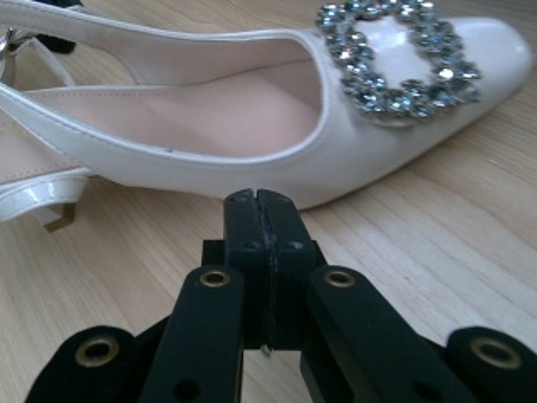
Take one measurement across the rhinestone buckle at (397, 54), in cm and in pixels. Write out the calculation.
Physical size: about 3.8 cm
Opposite edges: (343, 76), (454, 32)
Size in pixels = sqrt((454 - 343)^2 + (76 - 32)^2) = 119 px
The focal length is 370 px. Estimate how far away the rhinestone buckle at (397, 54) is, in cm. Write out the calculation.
Depth = focal length * physical size / size in pixels = 370 * 3.8 / 119 = 11.8 cm
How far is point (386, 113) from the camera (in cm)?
11.7
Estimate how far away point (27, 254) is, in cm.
18.8
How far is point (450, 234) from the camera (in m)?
0.126
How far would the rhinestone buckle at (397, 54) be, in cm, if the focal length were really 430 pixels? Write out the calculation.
Depth = focal length * physical size / size in pixels = 430 * 3.8 / 119 = 13.7 cm
